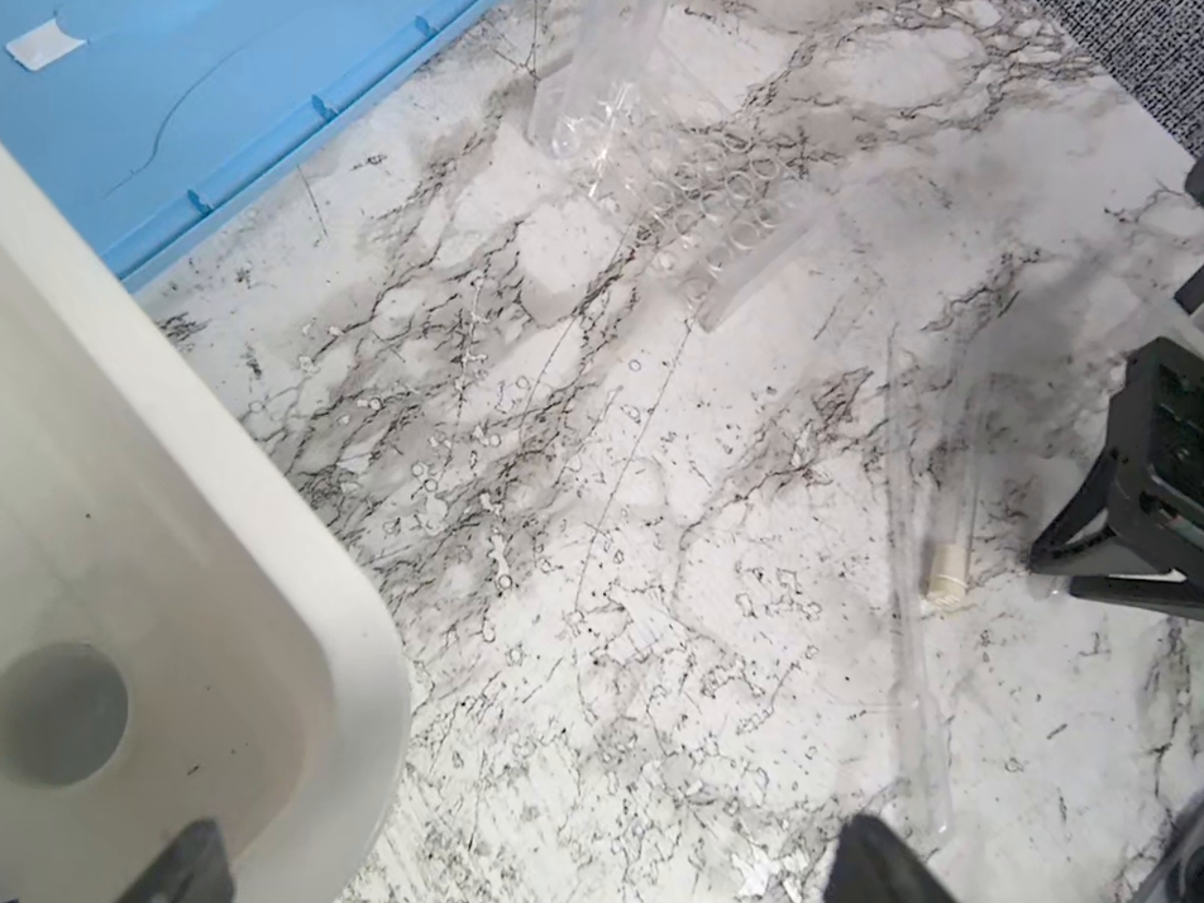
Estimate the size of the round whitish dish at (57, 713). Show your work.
Physical size ~ 4.6 cm
Opposite edges: (7, 668), (104, 764)
Size in the image = sqrt((104 - 7)**2 + (764 - 668)**2) = 136 px
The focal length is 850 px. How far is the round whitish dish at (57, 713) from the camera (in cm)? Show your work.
Distance from the camera = focal length * physical size / size in the image = 850 * 4.6 / 136 = 28.7 cm
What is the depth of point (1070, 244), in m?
0.47
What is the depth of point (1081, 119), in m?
0.51
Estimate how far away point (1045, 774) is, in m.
0.34
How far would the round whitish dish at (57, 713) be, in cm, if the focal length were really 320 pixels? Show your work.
Distance from the camera = focal length * physical size / size in the image = 320 * 4.6 / 136 = 10.8 cm
